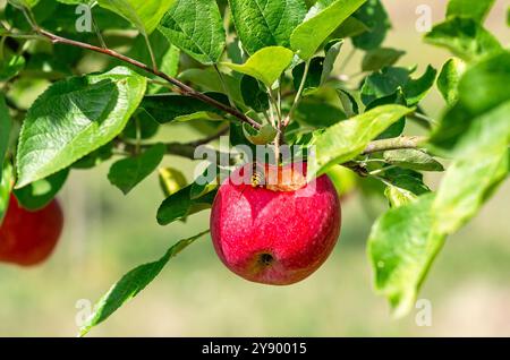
Compute the norm of the vector from the red apple near <275, 226> to the wasp near <256, 177>. -> Just about 3.1 centimetres.
What depth would a depth sensor at the camera report for the spot at <289, 183>? -> About 72.2 centimetres from the camera.
Find the depth of the brown tree branch near <371, 146>. -> About 69.4 centimetres.
Give me the range from the camera to the green leaf near <133, 285>. -> Around 73.4 centimetres.
From the camera's viewpoint, is the red apple near <275, 226> closer in than the spot at <483, 3>? -> No
In this image, is the wasp near <256, 177> over 30 centimetres away from the camera? -> Yes
What's the distance to the spot at <398, 193> from the camera position? -> Estimated at 70.9 centimetres.
What distance is there between the spot at <483, 3> and the green leaf near <133, 285>? -> I'd say 25.6 centimetres.
